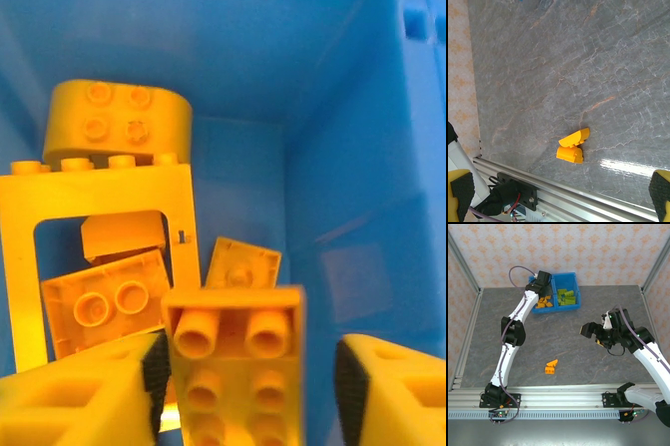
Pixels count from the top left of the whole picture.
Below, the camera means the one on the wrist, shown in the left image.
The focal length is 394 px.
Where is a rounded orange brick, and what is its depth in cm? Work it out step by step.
Location: (117, 117)
Endpoints: (47, 123), (190, 123)
Size in pixels = 190 - 47 = 143 px
Real size: about 5.8 cm
Depth = focal length * real size / size in pixels = 394 * 5.8 / 143 = 16.0 cm
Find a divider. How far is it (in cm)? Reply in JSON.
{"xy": [431, 166], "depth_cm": 10.1}
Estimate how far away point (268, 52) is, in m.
0.149
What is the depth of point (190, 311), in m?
0.088
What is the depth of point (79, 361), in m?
0.074
